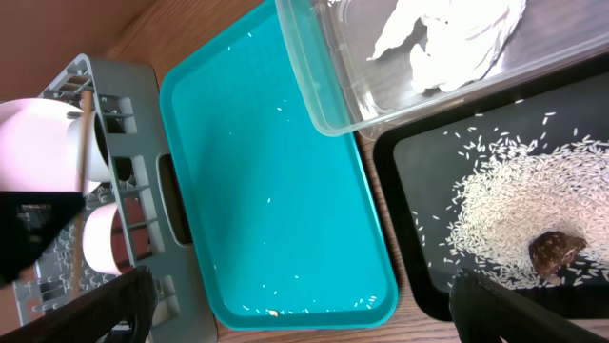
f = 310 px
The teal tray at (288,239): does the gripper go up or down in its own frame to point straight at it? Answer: In the end effector's frame, pointing straight at the teal tray at (288,239) requires the gripper to move down.
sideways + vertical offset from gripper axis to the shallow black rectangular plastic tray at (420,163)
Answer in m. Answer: In the end effector's frame, pointing the fingers straight at the shallow black rectangular plastic tray at (420,163) calls for a shift of 0.121 meters right and 0.056 meters down.
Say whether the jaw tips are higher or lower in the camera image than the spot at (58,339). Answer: In the camera image, the jaw tips appear higher than the spot at (58,339).
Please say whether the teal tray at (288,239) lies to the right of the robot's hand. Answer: No
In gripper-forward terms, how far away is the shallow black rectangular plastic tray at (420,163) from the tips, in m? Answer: 0.224 meters in the pointing direction.
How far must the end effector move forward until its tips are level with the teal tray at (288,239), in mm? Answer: It's 264 millimeters.
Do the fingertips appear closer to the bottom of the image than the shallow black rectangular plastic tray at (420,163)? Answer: Yes.
